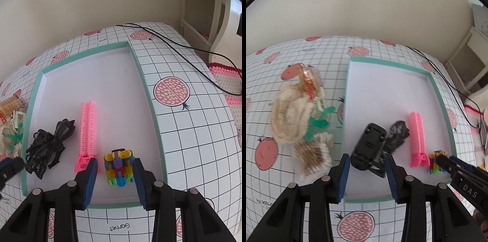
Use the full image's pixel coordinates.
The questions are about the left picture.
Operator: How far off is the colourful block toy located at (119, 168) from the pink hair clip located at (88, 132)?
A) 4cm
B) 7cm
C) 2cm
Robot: B
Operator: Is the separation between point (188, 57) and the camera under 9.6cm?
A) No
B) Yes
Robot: A
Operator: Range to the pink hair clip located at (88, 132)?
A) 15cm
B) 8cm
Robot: A
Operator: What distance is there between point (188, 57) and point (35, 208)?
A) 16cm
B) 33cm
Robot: B
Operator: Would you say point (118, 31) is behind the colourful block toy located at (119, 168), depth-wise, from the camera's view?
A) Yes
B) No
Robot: A
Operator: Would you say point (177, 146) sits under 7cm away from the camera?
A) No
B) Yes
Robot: A
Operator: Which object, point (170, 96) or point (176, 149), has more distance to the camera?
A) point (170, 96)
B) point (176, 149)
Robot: A
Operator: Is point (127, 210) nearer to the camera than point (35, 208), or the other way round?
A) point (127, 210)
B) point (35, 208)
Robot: B
